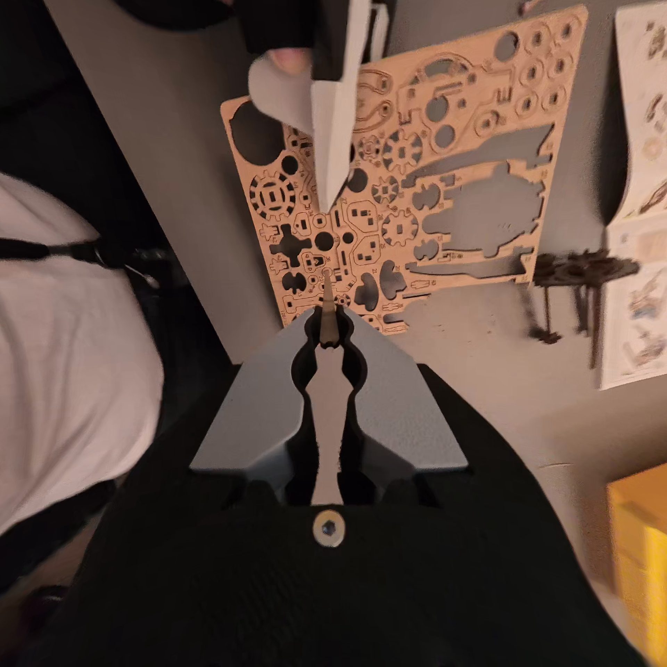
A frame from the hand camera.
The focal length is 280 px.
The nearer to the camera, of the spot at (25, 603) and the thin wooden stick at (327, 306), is the thin wooden stick at (327, 306).
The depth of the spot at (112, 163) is 29.2 cm.
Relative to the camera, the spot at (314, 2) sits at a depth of 11.7 cm.
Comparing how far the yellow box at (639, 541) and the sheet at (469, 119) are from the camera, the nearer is the sheet.
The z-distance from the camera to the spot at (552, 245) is 23.7 cm.
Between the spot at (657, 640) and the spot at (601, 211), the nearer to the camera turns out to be the spot at (601, 211).
